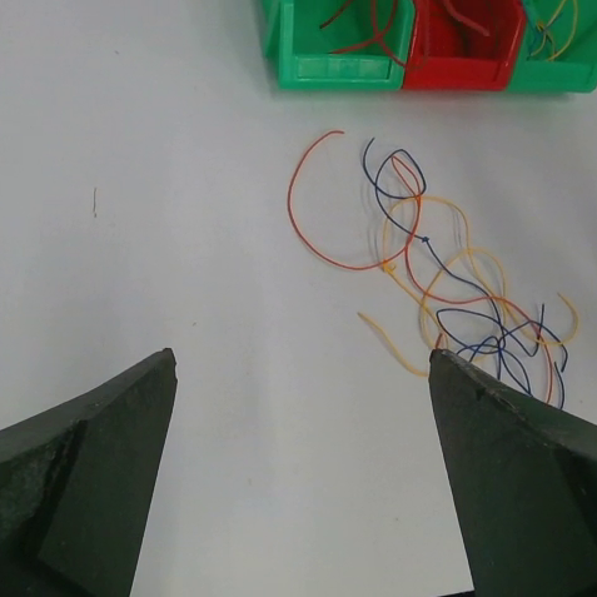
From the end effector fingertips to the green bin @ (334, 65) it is 36.2 centimeters.
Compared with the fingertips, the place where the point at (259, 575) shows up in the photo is lower.
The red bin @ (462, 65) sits 43.0 centimeters from the gripper's fingertips.
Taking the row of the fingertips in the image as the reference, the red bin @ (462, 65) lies above it.
